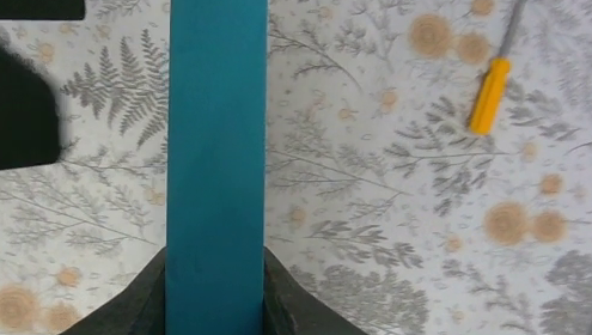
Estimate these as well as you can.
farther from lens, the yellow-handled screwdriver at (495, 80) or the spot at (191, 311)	yellow-handled screwdriver at (495, 80)
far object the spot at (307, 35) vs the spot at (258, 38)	spot at (307, 35)
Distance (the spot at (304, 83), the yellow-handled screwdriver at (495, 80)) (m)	0.165
